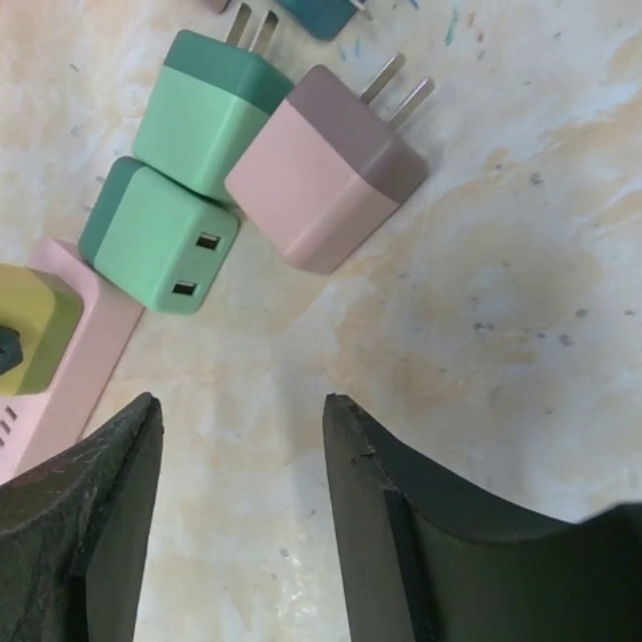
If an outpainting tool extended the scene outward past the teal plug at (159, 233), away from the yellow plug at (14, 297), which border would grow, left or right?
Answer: Right.
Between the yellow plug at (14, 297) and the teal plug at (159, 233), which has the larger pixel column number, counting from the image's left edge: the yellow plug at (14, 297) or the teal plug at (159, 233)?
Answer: The teal plug.
